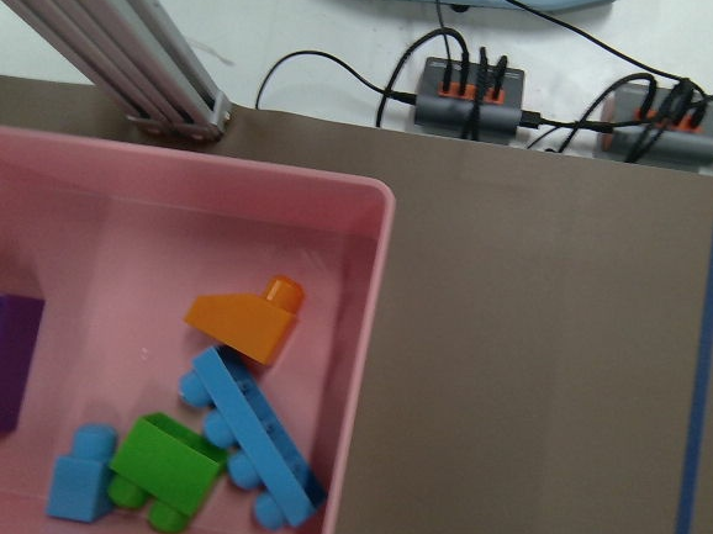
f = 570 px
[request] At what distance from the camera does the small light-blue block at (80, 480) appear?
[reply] 37.0cm
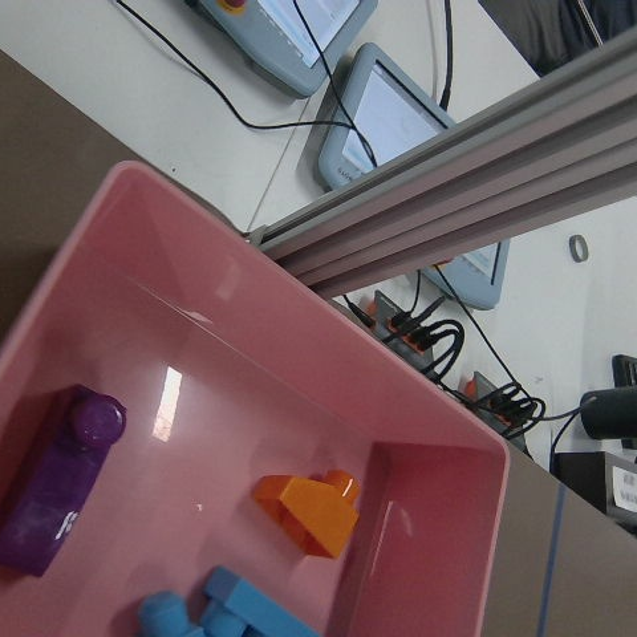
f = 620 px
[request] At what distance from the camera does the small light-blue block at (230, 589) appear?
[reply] 36.3cm
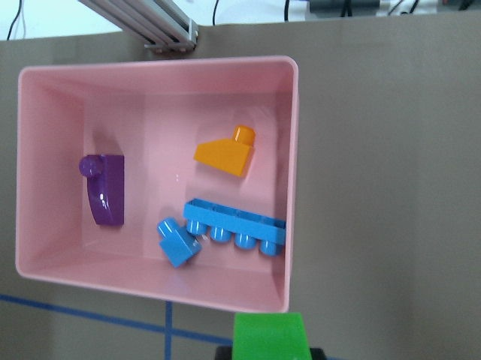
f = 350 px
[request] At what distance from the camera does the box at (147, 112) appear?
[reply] 46.7cm
